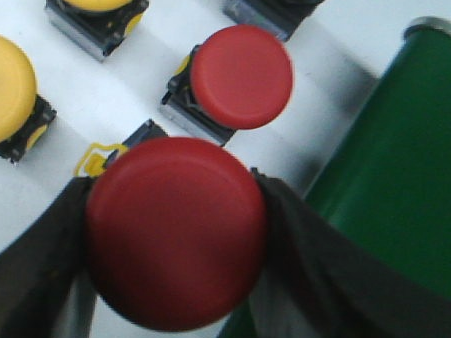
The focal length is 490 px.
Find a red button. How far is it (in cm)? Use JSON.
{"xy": [176, 214], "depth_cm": 10.4}
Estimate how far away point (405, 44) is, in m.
0.20
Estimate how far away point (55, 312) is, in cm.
7.9
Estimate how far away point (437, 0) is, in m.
0.28
